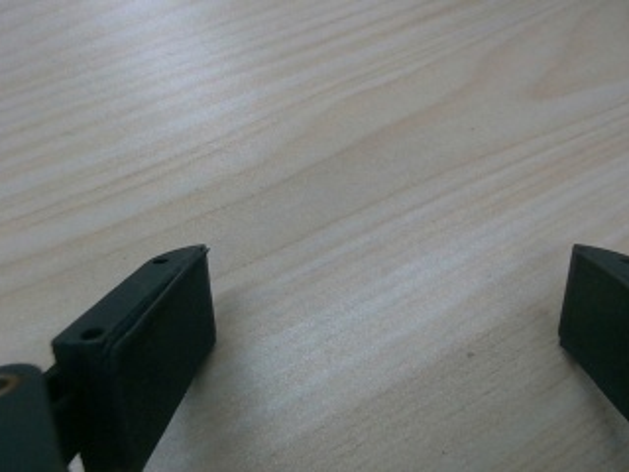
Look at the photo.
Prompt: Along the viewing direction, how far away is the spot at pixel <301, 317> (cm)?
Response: 10.5 cm

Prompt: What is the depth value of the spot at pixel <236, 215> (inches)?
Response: 4.8 in

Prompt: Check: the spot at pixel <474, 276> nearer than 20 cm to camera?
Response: yep

